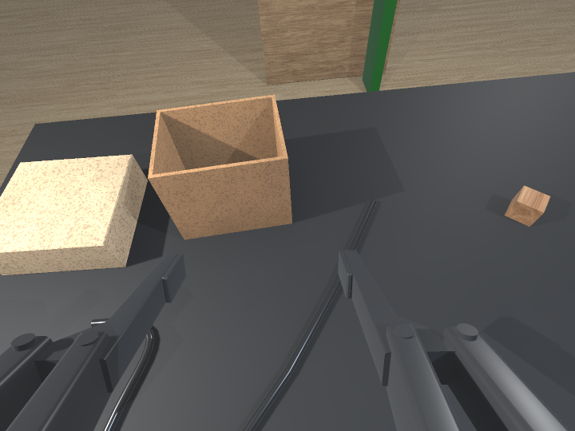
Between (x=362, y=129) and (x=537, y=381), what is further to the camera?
(x=362, y=129)

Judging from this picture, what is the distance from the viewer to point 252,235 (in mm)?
297

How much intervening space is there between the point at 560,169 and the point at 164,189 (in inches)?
14.53

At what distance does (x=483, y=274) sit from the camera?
0.867ft

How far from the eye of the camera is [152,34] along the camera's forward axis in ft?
7.794

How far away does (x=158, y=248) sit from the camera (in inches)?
11.54

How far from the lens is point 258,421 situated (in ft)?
0.687

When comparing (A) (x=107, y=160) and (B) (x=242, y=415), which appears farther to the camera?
(A) (x=107, y=160)

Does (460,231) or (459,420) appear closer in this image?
(459,420)

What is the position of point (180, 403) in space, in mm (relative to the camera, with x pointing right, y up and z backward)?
(-72, -127, -222)

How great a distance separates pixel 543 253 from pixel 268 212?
23.1 cm

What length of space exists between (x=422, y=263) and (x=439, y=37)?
241.0cm

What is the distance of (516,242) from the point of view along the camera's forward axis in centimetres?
27.9

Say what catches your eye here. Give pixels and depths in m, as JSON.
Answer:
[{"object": "block", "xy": [527, 206], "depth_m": 0.275}, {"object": "bin", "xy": [224, 185], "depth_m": 0.246}, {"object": "box", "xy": [70, 215], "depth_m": 0.271}]

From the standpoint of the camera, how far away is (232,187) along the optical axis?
25.0 centimetres

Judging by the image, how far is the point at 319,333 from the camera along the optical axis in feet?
0.801

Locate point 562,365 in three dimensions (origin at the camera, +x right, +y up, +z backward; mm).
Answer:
(188, -103, -224)

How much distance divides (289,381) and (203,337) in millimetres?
72
